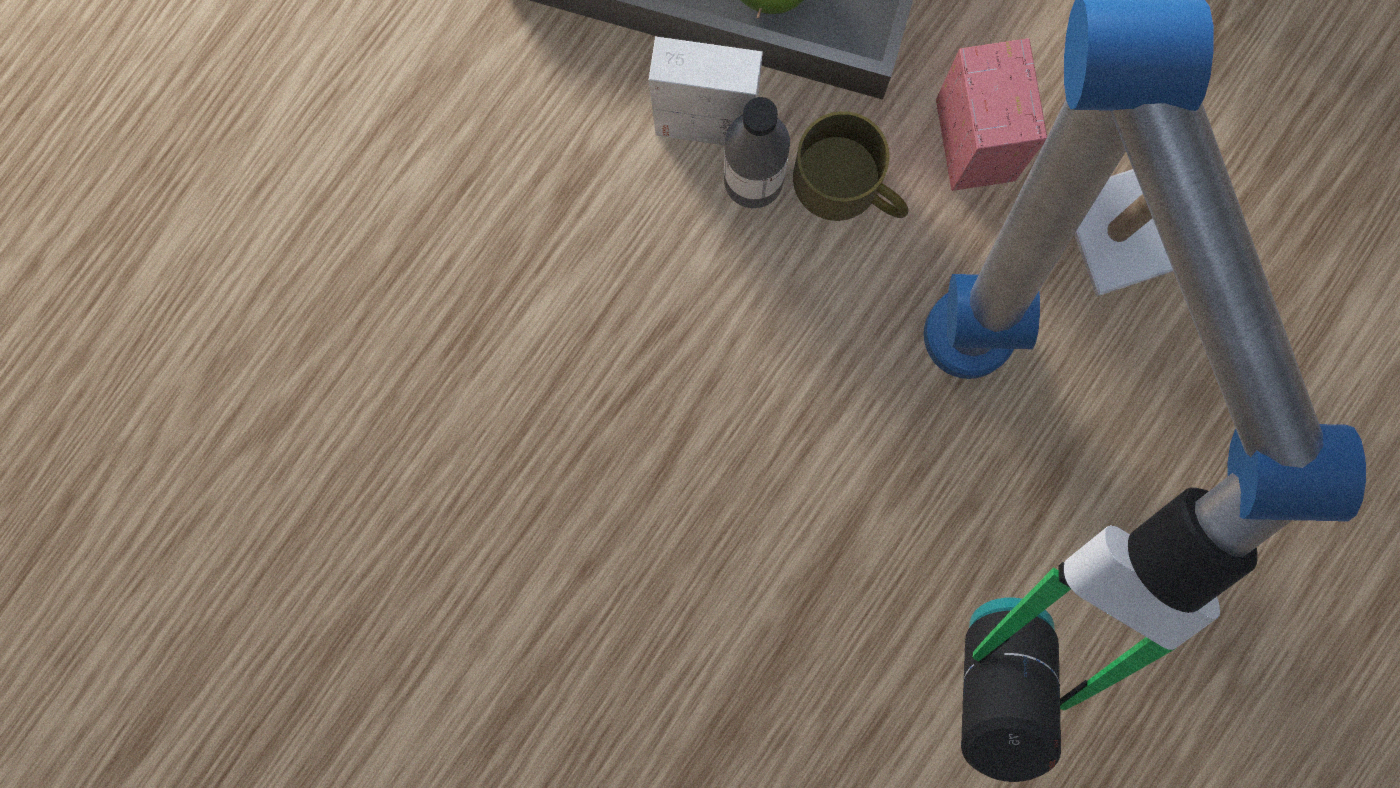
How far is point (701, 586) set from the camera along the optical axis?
1.59 m

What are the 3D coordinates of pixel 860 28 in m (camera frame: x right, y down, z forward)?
(0.162, -0.369, 1.651)

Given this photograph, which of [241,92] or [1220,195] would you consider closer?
[1220,195]

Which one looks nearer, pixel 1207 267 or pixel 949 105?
pixel 1207 267

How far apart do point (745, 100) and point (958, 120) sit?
213mm

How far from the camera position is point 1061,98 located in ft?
5.39

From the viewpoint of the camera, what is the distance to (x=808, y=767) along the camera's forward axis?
1.57m

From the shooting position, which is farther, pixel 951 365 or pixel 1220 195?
pixel 951 365

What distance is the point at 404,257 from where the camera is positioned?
1631mm

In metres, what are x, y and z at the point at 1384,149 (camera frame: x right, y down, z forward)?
(0.686, -0.245, 1.635)

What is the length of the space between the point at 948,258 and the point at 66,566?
3.018 ft

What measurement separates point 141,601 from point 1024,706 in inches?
34.06

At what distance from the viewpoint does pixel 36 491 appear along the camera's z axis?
5.273ft

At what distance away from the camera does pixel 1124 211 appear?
60.98 inches

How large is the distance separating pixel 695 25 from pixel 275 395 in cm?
55.1

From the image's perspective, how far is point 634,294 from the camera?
1625mm

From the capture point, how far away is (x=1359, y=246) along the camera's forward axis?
5.330ft
